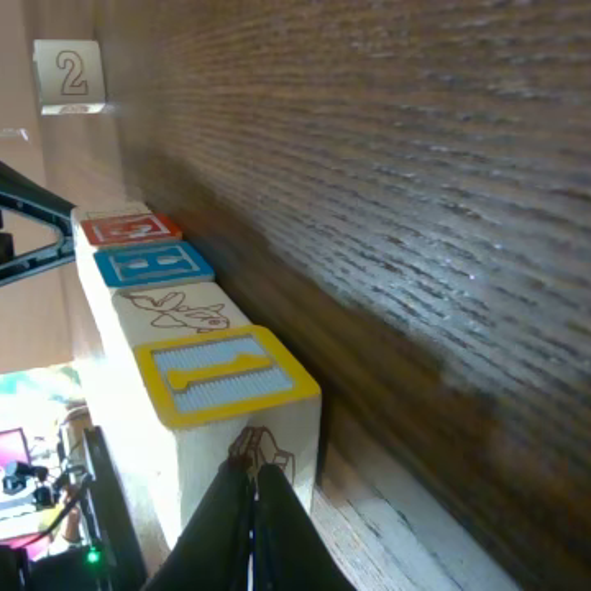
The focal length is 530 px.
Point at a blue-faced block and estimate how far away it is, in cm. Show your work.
Position in the image: (151, 265)
Opposite edges: (101, 271), (203, 260)
Size in the image = √((203 − 101)² + (271 − 260)²) = 103 px
True size ≈ 3.0 cm
Distance = focal length × true size / size in the image = 530 × 3.0 / 103 = 15.4 cm
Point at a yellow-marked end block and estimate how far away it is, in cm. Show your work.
Position in the image: (222, 375)
Opposite edges: (148, 390), (292, 356)
Size in the image = √((292 − 148)² + (390 − 356)²) = 148 px
True size ≈ 3.0 cm
Distance = focal length × true size / size in the image = 530 × 3.0 / 148 = 10.7 cm
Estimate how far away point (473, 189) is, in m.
0.062
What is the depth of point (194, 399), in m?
0.098
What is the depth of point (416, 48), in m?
0.067
